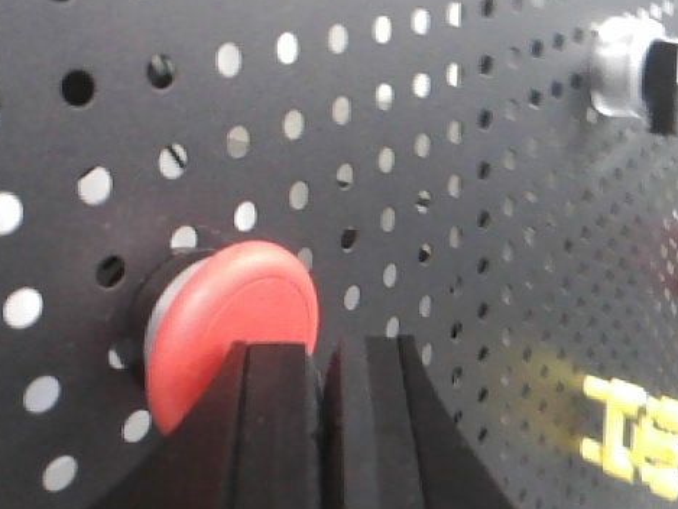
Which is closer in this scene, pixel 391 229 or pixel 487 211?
pixel 391 229

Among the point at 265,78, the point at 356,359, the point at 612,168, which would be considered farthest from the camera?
the point at 612,168

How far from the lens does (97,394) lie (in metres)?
0.135

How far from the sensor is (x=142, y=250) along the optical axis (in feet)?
0.446

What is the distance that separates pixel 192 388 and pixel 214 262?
2.1cm

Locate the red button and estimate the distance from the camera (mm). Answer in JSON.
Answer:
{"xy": [229, 317], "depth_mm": 122}

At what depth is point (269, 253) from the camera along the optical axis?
0.127 metres

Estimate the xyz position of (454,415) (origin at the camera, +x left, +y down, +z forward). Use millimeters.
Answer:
(-38, 53, 239)

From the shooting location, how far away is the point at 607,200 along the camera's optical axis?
0.986 ft

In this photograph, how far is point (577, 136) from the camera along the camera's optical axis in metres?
0.264

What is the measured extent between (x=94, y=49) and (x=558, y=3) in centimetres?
16.6

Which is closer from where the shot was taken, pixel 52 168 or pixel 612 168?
pixel 52 168

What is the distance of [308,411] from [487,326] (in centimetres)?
15.6

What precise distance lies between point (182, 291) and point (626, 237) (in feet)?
0.846

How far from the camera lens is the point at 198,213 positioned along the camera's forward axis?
5.61 inches

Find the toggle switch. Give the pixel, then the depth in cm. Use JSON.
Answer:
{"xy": [639, 70], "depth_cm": 25.3}

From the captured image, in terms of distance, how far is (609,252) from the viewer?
1.016 feet

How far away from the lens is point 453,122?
0.651 feet

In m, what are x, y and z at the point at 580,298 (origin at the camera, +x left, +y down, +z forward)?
(-0.099, 0.018, 0.298)
